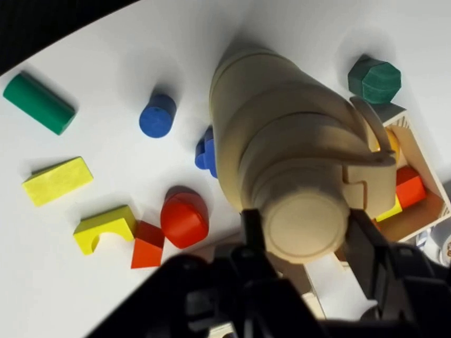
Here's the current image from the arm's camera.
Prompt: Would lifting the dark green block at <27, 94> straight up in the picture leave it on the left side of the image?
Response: yes

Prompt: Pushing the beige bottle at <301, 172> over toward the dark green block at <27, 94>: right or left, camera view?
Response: left

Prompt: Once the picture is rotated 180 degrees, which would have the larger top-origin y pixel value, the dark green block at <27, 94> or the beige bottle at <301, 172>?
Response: the dark green block

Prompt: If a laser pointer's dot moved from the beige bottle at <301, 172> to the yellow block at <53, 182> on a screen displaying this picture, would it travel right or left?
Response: left

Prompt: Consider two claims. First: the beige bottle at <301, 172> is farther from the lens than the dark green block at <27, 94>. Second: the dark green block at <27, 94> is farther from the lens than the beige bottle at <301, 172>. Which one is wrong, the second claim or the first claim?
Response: the first claim

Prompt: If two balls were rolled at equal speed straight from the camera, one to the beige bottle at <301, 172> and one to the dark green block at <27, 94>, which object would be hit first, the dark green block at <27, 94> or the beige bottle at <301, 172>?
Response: the beige bottle

